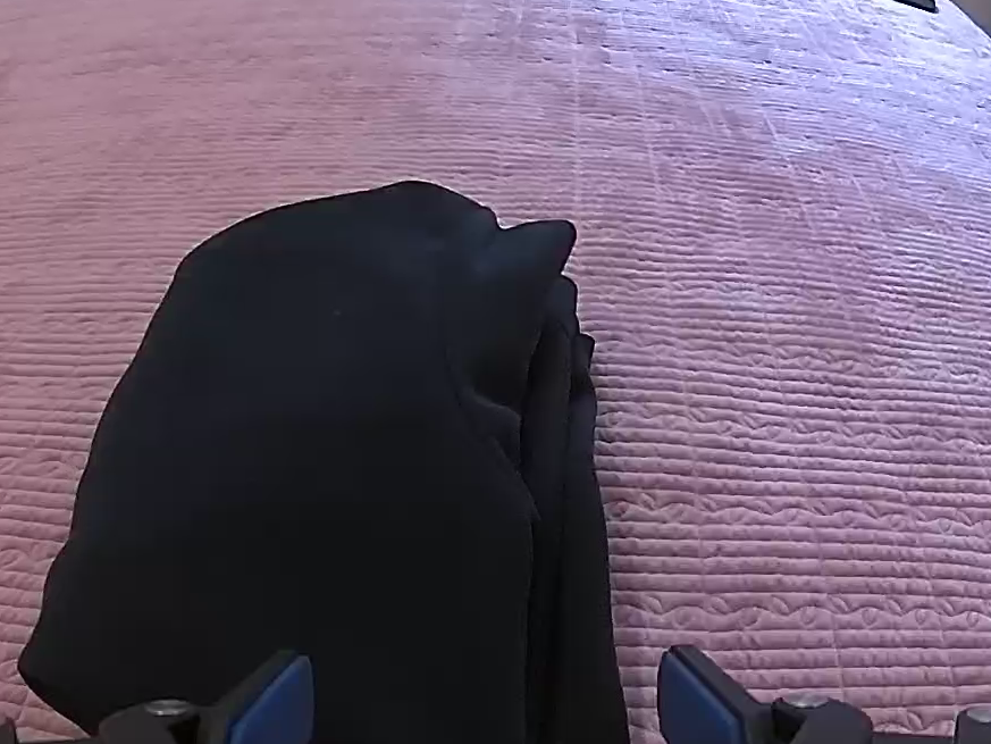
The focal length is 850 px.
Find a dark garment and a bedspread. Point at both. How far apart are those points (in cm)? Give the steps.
Dark garment: pixel (344, 448), depth ≈ 29.9 cm
Bedspread: pixel (943, 437), depth ≈ 44.7 cm
Offset across the image ≈ 31.8 cm
Depth offset = 44.7 - 29.9 = 14.8 cm
Straight-line distance = √(offset across the image² + depth offset²) = √(31.8² + 14.8²) = 35.1 cm
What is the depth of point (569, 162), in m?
0.637
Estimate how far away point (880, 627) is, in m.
0.360
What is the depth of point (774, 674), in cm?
34.5
